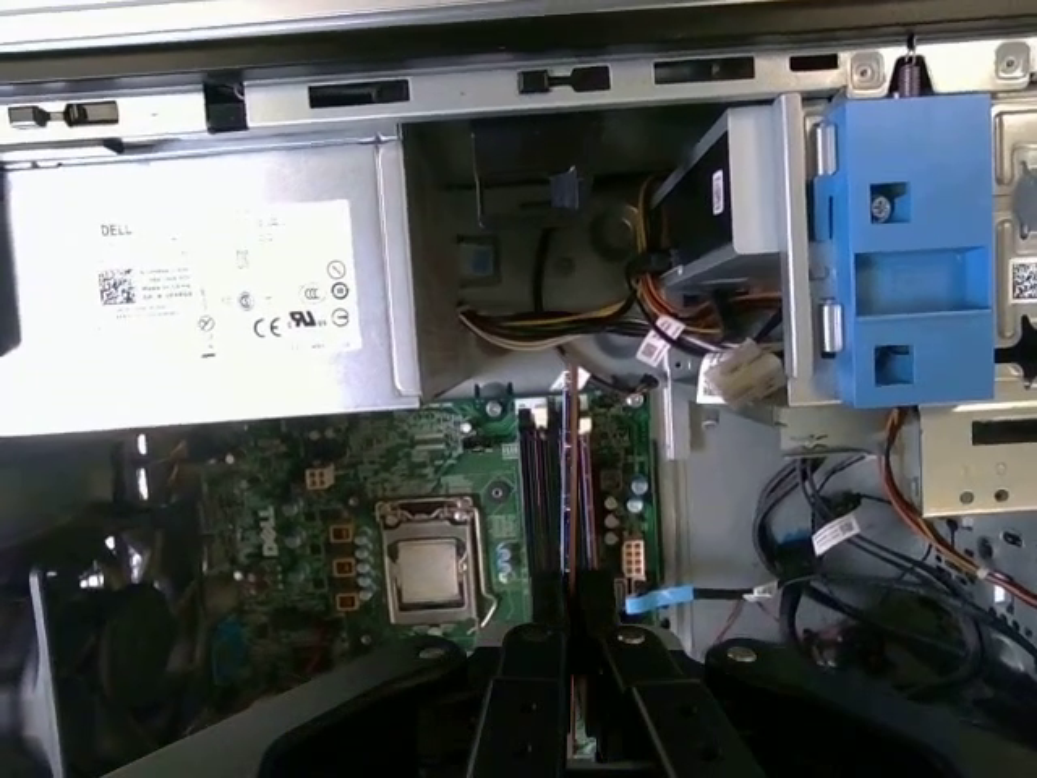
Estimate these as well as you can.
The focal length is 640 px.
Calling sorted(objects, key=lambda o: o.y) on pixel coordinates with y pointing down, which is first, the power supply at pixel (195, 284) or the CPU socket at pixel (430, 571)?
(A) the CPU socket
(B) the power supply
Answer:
B
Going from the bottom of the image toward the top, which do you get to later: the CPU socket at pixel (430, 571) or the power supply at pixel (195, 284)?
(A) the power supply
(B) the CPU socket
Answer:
A
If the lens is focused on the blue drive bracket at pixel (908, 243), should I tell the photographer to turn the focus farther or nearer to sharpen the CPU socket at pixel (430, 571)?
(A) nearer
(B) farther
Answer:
B
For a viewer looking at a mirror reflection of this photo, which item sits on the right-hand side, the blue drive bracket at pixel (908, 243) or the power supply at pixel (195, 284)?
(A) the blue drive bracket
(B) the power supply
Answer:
B
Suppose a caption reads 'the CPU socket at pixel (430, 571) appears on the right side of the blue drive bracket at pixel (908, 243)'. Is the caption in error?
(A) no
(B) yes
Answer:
B
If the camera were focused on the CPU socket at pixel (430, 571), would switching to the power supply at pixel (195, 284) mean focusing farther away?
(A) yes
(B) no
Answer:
B
